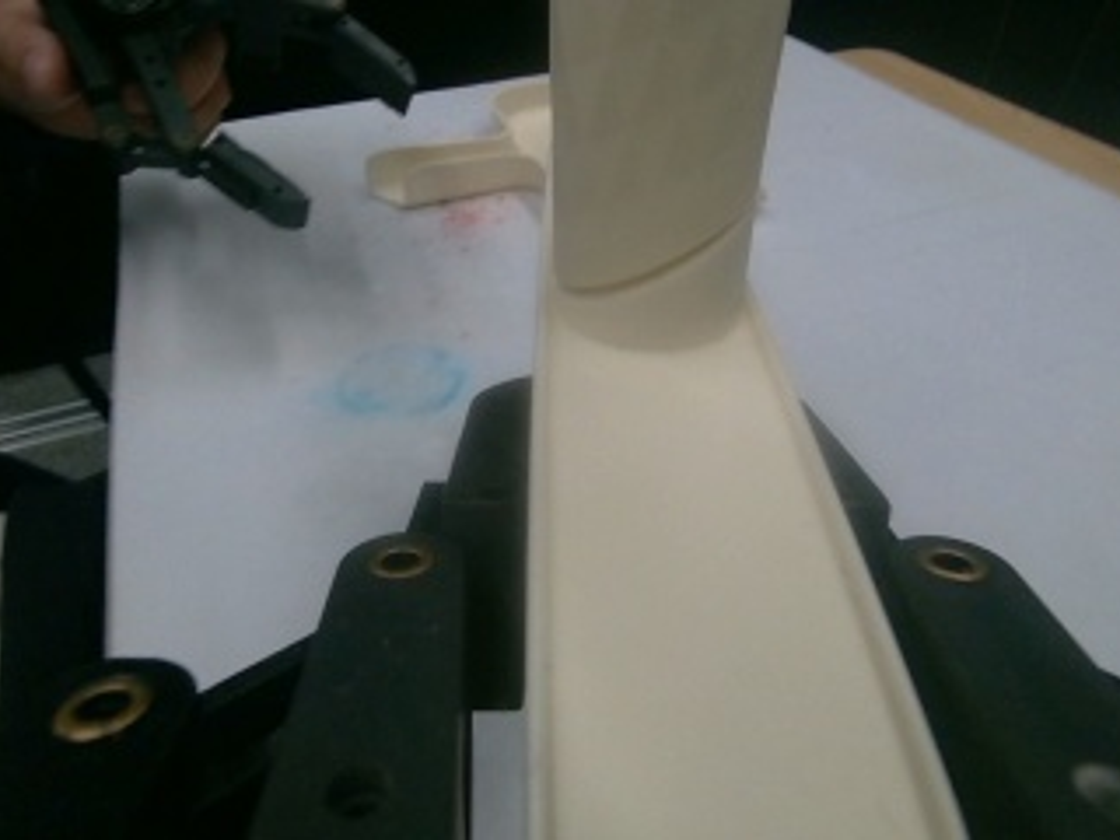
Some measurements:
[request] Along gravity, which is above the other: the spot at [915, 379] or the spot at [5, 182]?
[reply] the spot at [5, 182]
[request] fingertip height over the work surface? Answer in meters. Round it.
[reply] about 0.11 m
